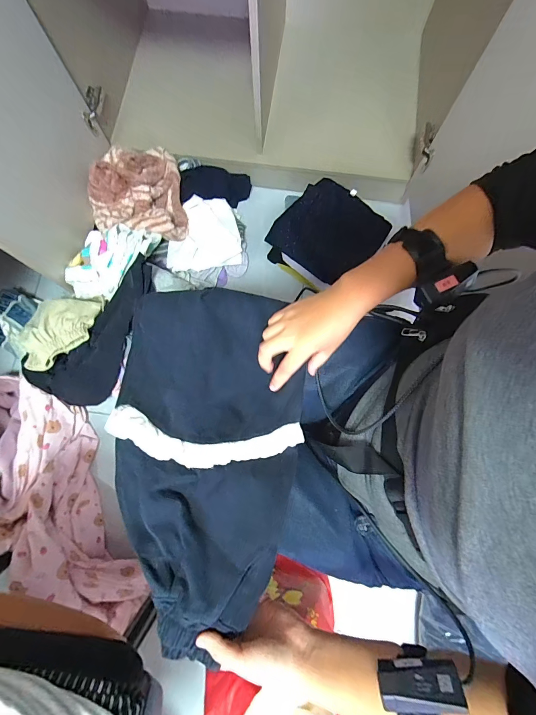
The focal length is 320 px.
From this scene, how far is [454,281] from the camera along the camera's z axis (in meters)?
0.357

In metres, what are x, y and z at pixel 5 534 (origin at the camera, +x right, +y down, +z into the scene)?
(-0.562, 0.380, 0.678)

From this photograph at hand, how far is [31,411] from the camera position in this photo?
790 mm

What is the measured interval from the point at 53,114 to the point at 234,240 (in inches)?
21.17

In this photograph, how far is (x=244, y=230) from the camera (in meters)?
0.985

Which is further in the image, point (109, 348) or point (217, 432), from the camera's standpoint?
point (109, 348)

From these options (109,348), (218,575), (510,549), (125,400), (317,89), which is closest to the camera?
(510,549)

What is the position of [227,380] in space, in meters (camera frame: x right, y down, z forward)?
(-0.053, 0.030, 0.414)

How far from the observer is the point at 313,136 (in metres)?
1.411

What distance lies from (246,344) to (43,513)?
0.695m

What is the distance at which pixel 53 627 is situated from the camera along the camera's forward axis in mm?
409

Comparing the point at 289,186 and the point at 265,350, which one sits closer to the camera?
the point at 265,350

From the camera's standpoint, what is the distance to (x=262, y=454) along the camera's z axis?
41.0 cm

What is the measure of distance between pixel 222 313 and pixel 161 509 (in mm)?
253

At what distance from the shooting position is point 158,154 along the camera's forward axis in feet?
3.086

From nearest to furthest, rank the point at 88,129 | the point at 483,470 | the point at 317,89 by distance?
the point at 483,470
the point at 88,129
the point at 317,89

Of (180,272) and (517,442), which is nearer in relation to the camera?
(517,442)

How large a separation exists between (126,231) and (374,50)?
45.85 inches

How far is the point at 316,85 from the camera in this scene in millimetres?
1308

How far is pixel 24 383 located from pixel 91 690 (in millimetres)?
710

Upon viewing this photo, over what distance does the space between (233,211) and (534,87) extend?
77.4 centimetres

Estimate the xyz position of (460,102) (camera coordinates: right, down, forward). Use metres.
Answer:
(0.439, -0.581, 0.720)

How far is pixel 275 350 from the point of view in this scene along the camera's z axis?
0.400 m
